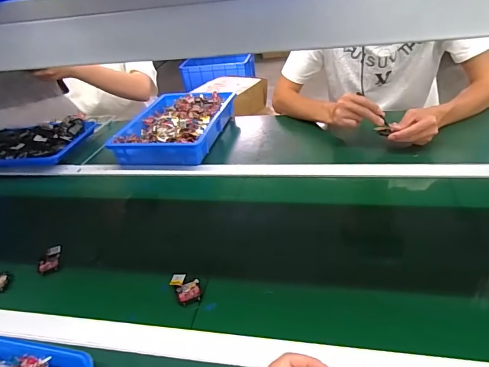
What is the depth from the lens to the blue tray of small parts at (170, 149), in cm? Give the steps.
Opposite edges: (105, 145), (235, 95)
True size across the line of sight ≈ 38.4 cm
Size in pixels = sqrt((235 - 105)^2 + (145 - 95)^2) = 139 px
Focal length ≈ 380 px
Depth = focal length * true size / size in pixels = 380 * 38.4 / 139 = 105.0 cm
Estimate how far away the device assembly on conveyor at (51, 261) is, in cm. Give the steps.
Opposite edges: (62, 245), (38, 272)
True size across the line of sight ≈ 6.3 cm
Size in pixels = sqrt((62 - 38)^2 + (272 - 245)^2) = 36 px
Depth = focal length * true size / size in pixels = 380 * 6.3 / 36 = 66.5 cm
